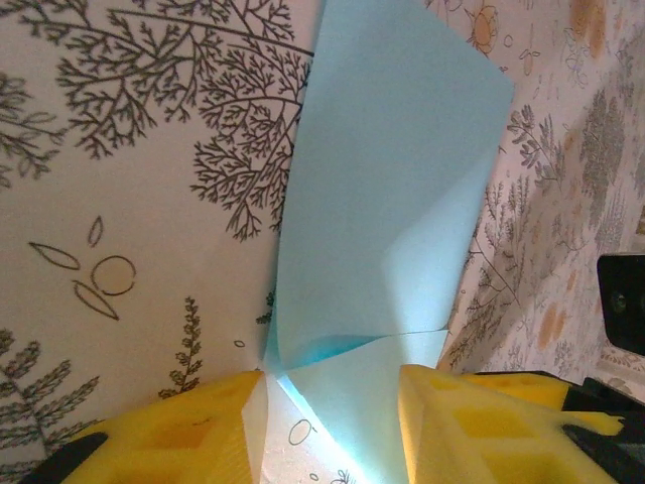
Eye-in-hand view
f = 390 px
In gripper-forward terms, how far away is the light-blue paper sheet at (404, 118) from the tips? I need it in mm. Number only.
55
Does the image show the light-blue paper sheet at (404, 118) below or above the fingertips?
above
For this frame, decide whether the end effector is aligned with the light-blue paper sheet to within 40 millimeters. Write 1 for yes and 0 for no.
0
